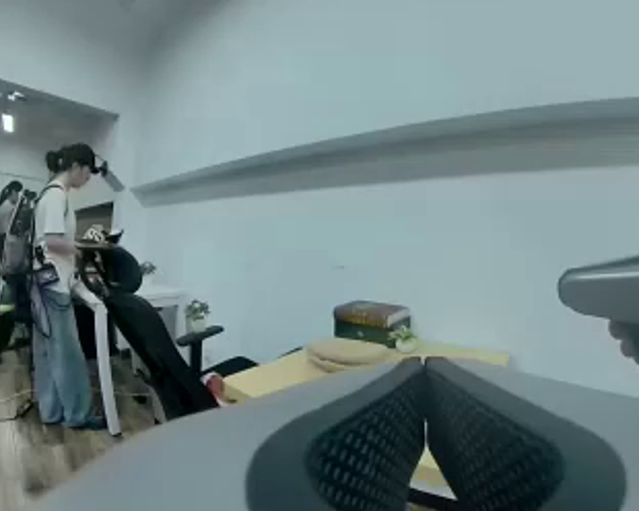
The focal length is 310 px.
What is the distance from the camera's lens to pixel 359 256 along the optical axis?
49.46 inches

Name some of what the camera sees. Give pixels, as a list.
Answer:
- round box (349,351)

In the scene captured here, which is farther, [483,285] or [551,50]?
[483,285]

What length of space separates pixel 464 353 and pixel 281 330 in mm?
915

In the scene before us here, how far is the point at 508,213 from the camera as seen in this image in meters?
0.87

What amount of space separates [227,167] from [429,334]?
1.35 metres

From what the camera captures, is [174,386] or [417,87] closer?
[417,87]

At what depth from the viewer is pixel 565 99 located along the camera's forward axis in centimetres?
59.6

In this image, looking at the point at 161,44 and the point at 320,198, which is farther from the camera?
the point at 161,44

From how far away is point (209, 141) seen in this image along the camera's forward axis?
5.757ft

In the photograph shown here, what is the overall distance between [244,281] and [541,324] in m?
1.44

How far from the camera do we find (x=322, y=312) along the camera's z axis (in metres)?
1.39

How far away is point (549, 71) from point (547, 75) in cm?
1.5

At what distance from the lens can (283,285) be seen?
5.086 feet

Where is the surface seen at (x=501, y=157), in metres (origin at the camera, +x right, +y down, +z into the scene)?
(0.593, -0.323, 0.870)

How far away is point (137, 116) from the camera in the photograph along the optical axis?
8.739ft

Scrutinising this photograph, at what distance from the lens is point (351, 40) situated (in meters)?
1.09

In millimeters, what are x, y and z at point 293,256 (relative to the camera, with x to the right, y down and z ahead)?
(-121, 5, 1504)
